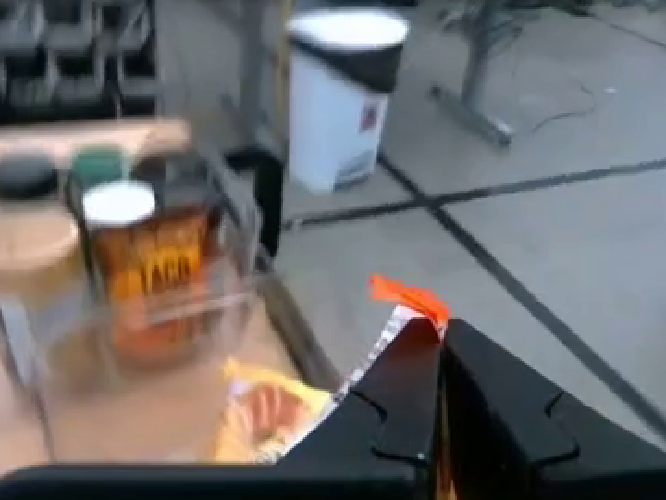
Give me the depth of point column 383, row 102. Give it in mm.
Looks like 2082 millimetres.

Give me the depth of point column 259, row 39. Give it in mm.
Looks like 2584 millimetres.

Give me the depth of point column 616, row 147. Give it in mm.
Looks like 2765 millimetres.

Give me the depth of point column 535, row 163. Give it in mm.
Looks like 2528 millimetres.

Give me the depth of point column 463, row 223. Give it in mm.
Looks like 2080 millimetres.

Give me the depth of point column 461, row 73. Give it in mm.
Looks like 3388 millimetres.

